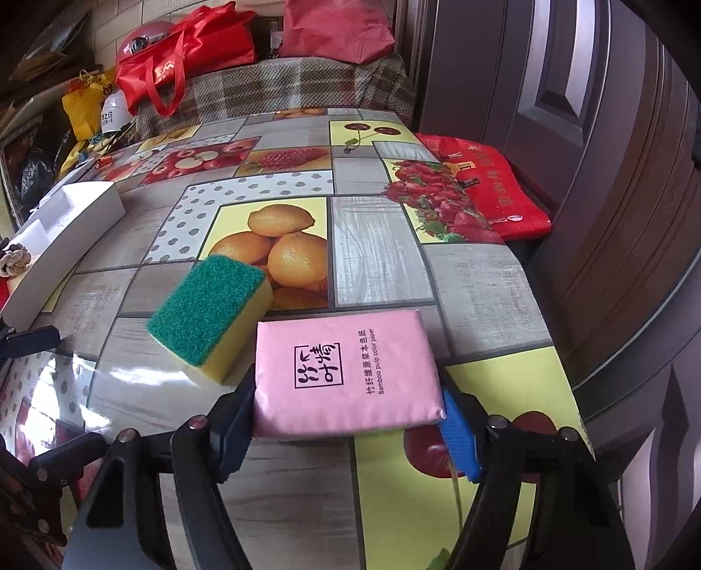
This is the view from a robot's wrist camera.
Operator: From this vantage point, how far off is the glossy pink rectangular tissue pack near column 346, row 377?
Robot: about 9.4 centimetres
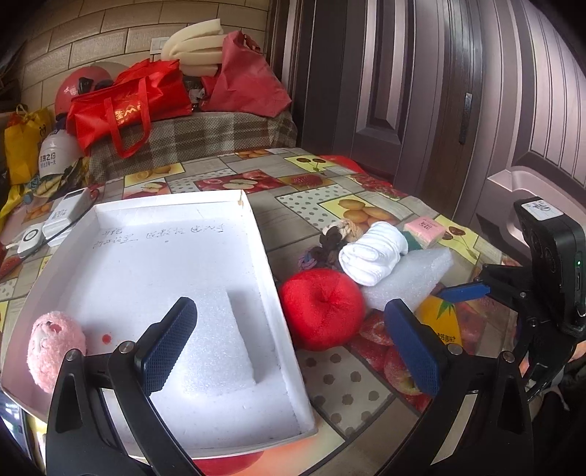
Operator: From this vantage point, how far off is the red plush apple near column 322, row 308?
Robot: about 14.8 centimetres
